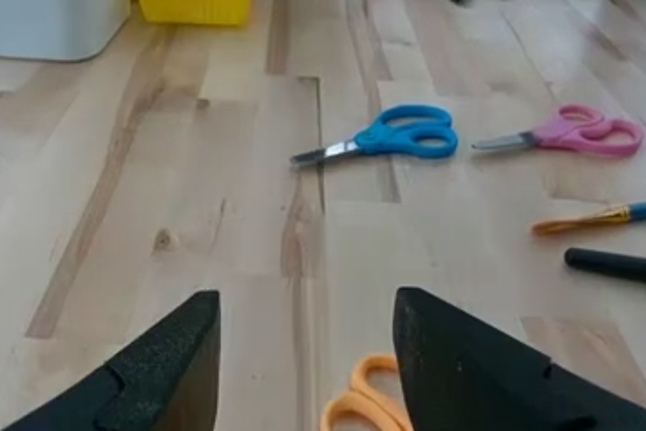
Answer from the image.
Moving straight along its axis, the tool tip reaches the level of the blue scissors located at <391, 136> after 0.277 meters.
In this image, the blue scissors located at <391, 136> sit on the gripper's right.
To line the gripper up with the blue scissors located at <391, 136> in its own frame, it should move 0.076 meters right and 0.029 meters down.
